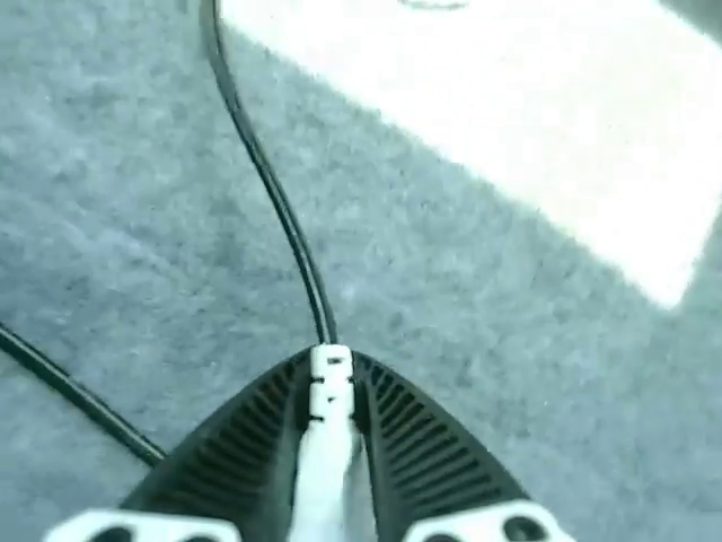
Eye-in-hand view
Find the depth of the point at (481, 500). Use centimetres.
8.3 cm

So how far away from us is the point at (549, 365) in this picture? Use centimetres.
18.9 cm

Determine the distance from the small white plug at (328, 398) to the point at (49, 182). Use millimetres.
105 mm

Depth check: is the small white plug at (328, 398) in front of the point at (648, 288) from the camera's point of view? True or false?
True

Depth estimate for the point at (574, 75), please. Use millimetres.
197 mm

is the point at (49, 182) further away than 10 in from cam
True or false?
False

